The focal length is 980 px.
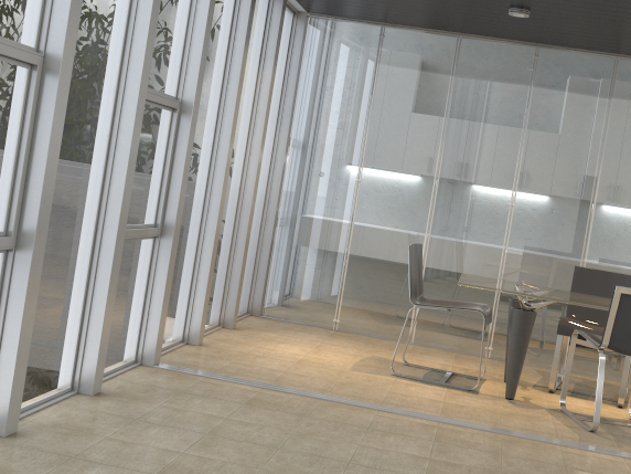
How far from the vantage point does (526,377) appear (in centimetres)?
768

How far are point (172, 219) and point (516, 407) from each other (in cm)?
257

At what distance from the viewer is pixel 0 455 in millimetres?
3949

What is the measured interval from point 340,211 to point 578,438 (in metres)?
3.33

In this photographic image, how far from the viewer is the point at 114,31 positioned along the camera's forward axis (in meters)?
4.84

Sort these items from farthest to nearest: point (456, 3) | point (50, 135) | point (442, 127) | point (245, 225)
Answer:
point (442, 127) → point (245, 225) → point (456, 3) → point (50, 135)

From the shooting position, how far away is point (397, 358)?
25.0ft

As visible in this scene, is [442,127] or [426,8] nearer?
[426,8]

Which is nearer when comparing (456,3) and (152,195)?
(152,195)

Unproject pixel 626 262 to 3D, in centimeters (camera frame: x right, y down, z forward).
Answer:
(260, 21, 812)

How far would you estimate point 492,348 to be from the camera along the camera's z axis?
327 inches

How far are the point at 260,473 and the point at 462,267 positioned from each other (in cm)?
446

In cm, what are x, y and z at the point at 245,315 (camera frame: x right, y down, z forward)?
(-61, 68, 857)

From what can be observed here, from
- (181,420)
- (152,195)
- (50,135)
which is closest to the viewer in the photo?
(50,135)

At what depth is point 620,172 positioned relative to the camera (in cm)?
812

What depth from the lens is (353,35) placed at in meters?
8.46

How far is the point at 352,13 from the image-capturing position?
8165 mm

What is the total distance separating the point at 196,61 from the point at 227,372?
6.32 feet

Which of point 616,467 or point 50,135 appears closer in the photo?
point 50,135

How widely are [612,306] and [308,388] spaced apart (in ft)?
6.35

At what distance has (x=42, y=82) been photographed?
13.5ft

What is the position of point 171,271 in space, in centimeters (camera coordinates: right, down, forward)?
(-88, 21, 601)

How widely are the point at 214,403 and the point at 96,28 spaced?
2.06 m
